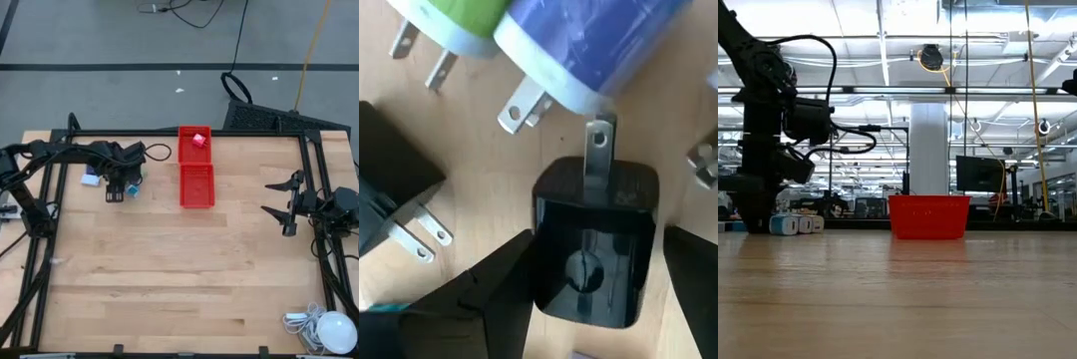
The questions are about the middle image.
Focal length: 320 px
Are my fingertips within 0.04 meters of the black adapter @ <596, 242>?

yes

